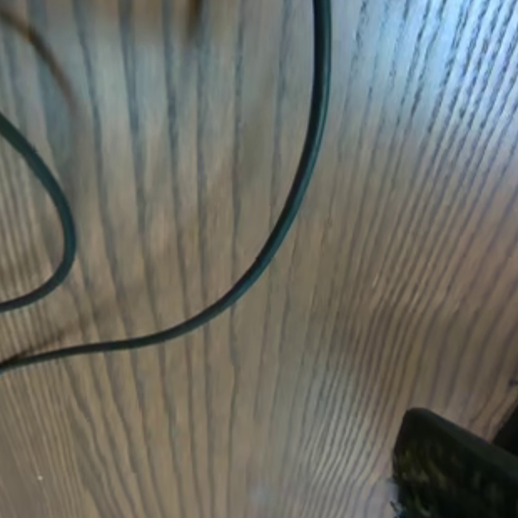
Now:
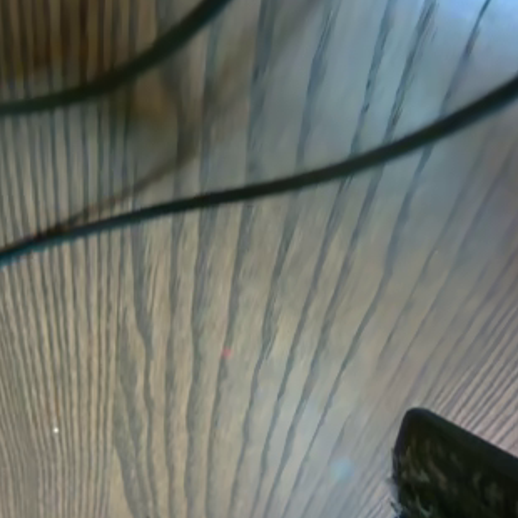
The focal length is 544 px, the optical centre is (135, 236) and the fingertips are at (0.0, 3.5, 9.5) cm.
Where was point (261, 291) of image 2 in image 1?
[156, 384]
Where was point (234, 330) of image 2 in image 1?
[145, 406]
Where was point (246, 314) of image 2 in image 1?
[151, 397]
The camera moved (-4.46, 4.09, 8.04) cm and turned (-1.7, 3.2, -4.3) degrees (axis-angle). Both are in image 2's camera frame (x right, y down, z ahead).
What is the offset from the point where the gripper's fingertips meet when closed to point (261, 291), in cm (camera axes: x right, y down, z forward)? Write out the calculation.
Same point in image 1: (156, 384)
Lens distortion: small
With the camera's turn undone = (156, 384) rotated by (1.7, -3.2, 4.3) degrees = (115, 367)
Parallax in x = 115 - 261 = -146 px
Pixels from centre = 115 - 135 = -20 px
Depth = (focal length × move right - pixels from centre × move ahead) / parallax = (544 × (-4.46) - (-20) × 8.04) / (-146) = (-2426.24 - (-160.8)) / (-146) = -2265.44 / (-146) = 15.5 cm
Right of the camera = (x - centre x) × depth / focal length = (261 - 135) × 15.5 / 544 = 3.6 cm
Down from the camera = (y - centre y) × depth / focal length = (291 - 236) × 15.5 / 544 = 1.6 cm
Offset = (right, down, depth) - fingertips = (3.6, 1.6, 15.5) - (0.0, 3.5, 9.5) = (3.6, -1.9, 6.0) cm
Between the fingers? no
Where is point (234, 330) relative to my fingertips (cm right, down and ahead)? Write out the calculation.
Same point in image 1: (145, 406)
Lens distortion: small
With the camera's turn undone = (145, 406) rotated by (1.7, -3.2, 4.3) degrees = (103, 388)
Parallax in x = 103 - 234 = -131 px
Pixels from centre = 103 - 135 = -32 px
Depth = (focal length × move right - pixels from centre × move ahead) / parallax = (544 × (-4.46) - (-32) × 8.04) / (-131) = (-2426.24 - (-257.28)) / (-131) = -2168.96 / (-131) = 16.6 cm
Right of the camera = (x - centre x) × depth / focal length = (234 - 135) × 16.6 / 544 = 3.0 cm
Down from the camera = (y - centre y) × depth / focal length = (330 - 236) × 16.6 / 544 = 2.9 cm
Offset = (right, down, depth) - fingertips = (3.0, 2.9, 16.6) - (0.0, 3.5, 9.5) = (3.0, -0.6, 7.1) cm
Between the fingers? no
